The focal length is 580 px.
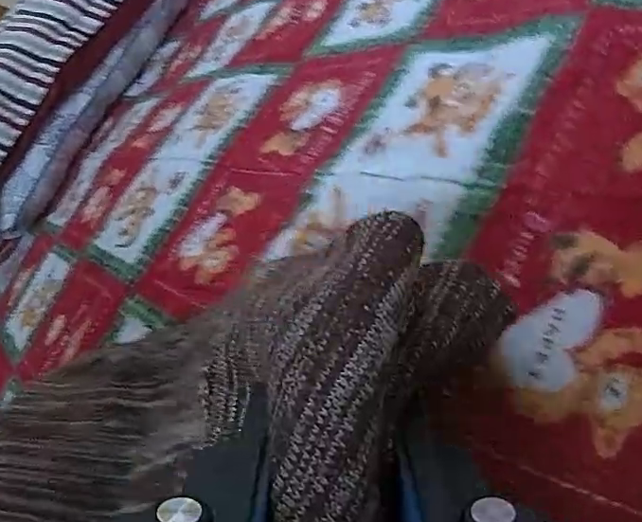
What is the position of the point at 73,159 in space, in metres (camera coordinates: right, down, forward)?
(-0.267, -0.108, 0.581)

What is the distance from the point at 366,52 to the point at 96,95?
1.326 feet

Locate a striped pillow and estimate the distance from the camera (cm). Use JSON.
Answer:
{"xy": [58, 34], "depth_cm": 53.9}

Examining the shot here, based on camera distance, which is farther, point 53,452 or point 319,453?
point 53,452

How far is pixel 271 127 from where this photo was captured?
30.4 centimetres

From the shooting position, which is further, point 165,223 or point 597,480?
point 165,223

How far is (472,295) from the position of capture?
0.408 feet

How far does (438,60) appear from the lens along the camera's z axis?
232 millimetres

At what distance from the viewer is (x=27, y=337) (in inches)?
14.92

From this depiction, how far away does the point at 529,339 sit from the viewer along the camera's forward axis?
137 mm

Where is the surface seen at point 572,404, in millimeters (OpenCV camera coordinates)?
(57, 33, 121)

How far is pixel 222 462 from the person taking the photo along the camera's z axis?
0.092 m

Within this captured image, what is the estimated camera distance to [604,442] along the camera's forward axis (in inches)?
4.36

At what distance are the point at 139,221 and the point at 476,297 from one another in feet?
0.863

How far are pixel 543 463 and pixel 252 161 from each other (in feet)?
0.715

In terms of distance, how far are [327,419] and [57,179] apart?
0.548 m

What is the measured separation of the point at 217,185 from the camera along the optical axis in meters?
0.305
